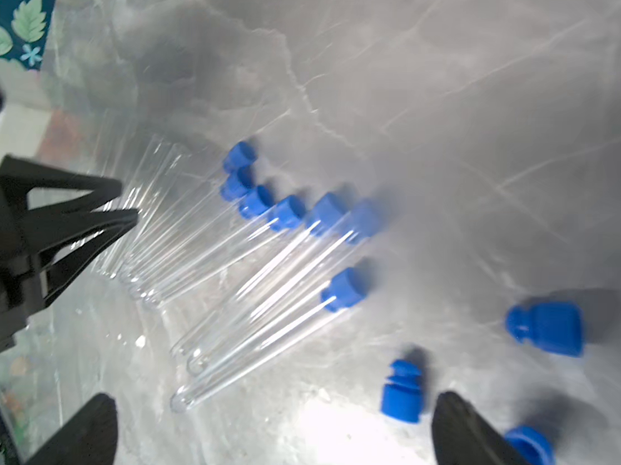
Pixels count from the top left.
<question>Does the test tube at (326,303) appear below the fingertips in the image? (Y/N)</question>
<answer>N</answer>
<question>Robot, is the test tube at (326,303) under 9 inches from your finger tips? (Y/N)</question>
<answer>Y</answer>
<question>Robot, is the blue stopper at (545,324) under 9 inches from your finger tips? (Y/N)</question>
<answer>Y</answer>
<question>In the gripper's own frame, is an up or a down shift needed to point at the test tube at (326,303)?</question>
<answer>down</answer>
